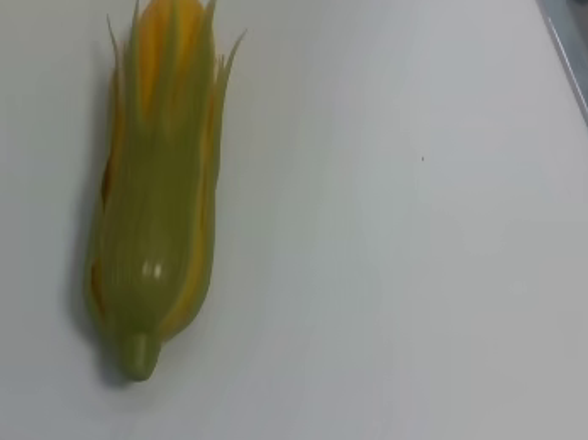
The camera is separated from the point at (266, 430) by 388 mm.
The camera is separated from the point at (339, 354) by 409 mm.
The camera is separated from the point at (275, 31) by 501 mm.
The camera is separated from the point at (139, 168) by 393 mm.
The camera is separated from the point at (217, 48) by 491 mm.
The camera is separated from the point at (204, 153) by 409 mm.
